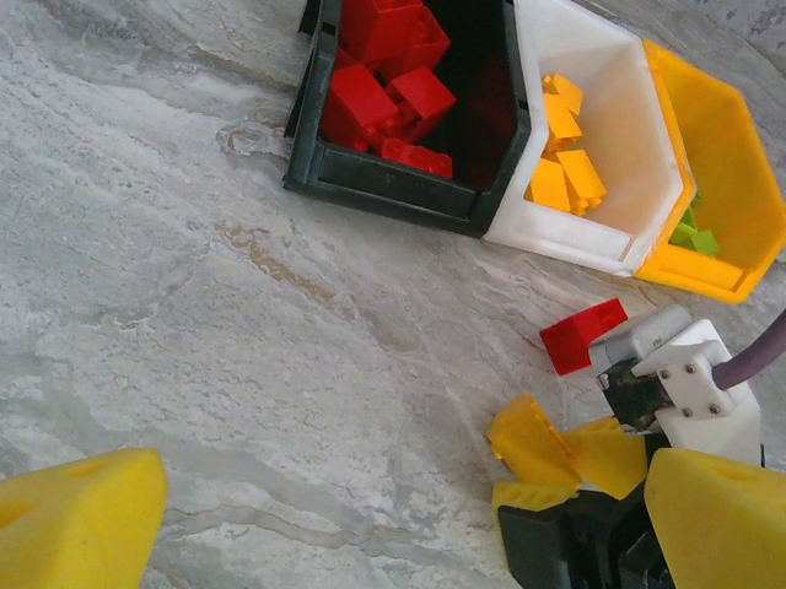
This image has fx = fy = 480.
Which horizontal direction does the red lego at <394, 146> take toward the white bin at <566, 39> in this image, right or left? Right
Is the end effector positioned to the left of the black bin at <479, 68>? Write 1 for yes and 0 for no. 1
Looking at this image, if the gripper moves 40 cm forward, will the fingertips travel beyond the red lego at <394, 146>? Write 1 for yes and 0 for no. 1
